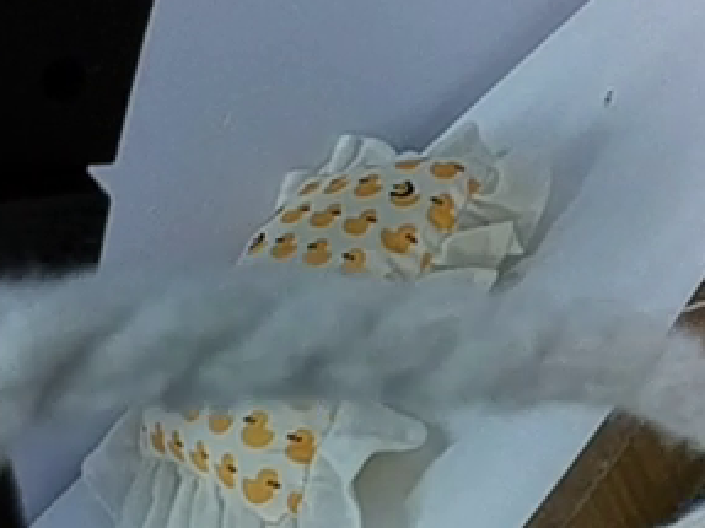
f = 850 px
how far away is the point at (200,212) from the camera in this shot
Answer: 0.483 meters
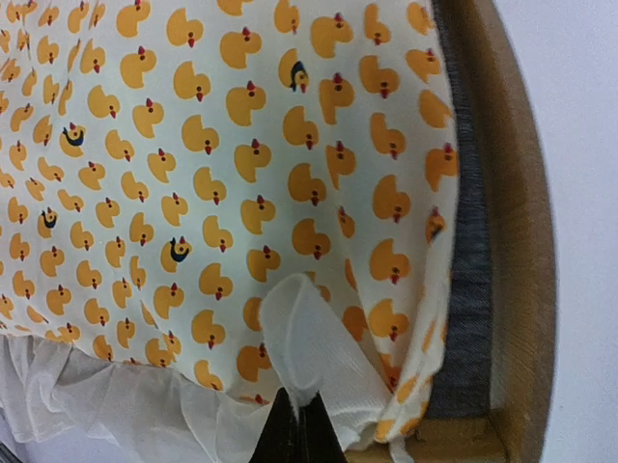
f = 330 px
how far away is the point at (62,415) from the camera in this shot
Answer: 0.157 meters
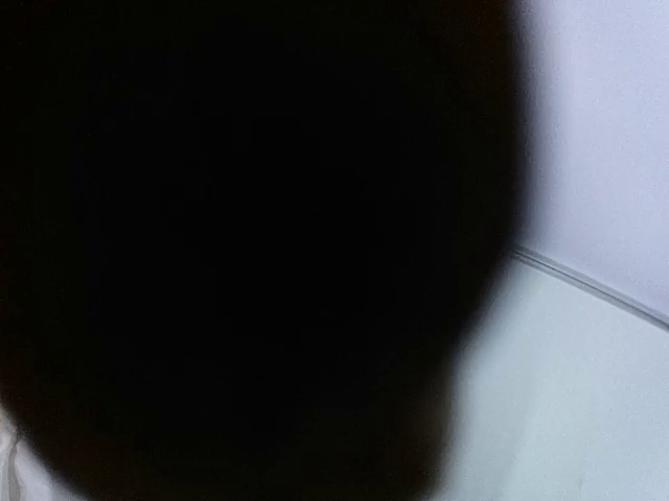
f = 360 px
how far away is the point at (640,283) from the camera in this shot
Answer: 0.307 meters
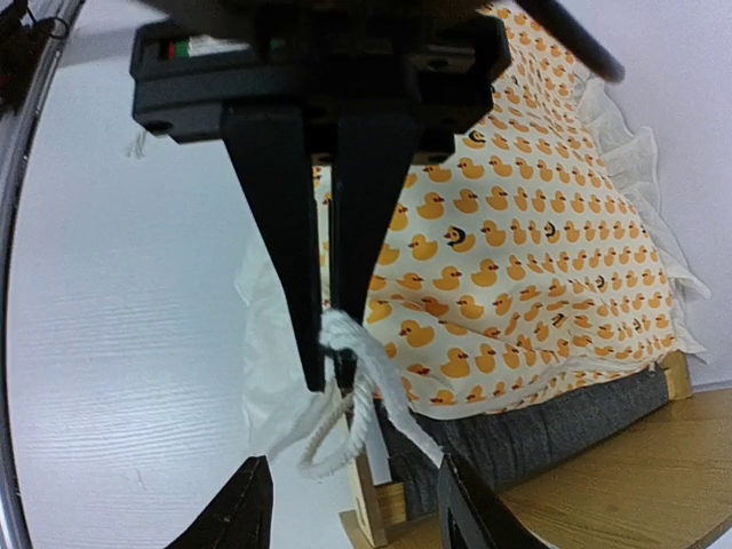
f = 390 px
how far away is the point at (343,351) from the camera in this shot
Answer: 0.103 meters
